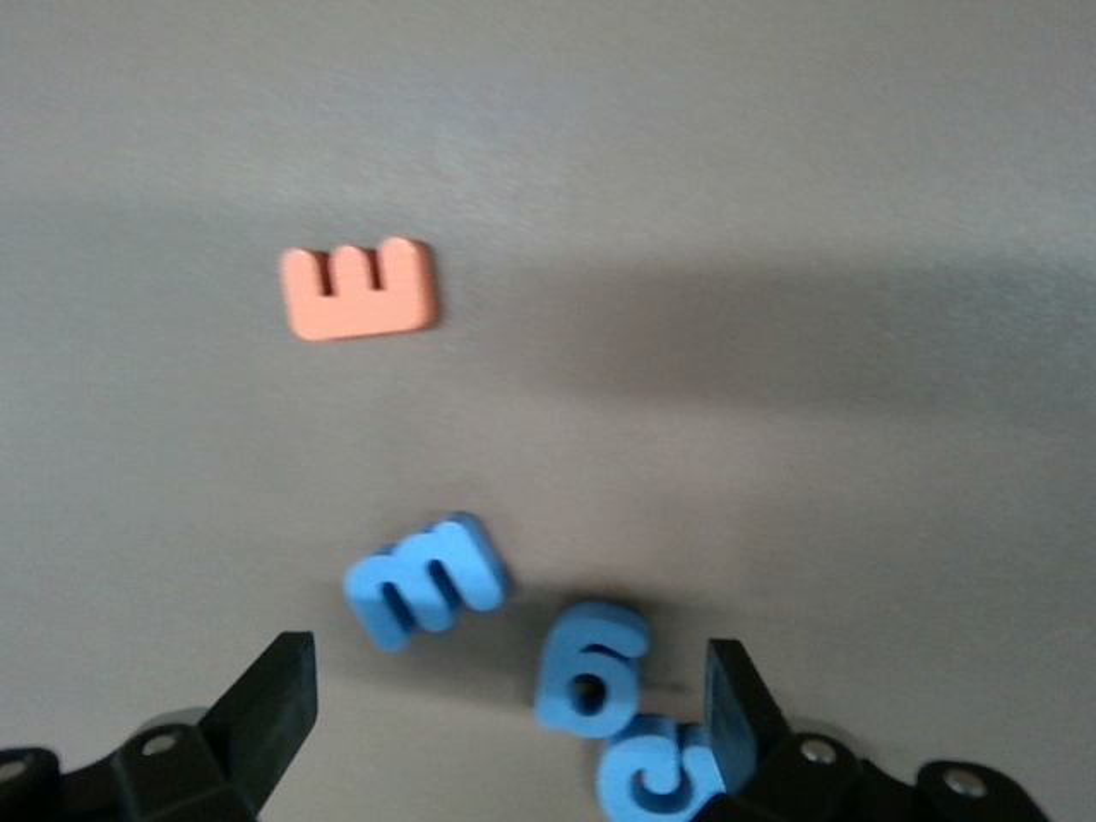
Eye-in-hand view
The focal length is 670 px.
> How long is it, the m-shaped letter?
(A) 23 millimeters
(B) 38 millimeters
(C) 14 millimeters
B
> Find the true width of the m-shaped letter.
(A) 15 millimeters
(B) 44 millimeters
(C) 25 millimeters
C
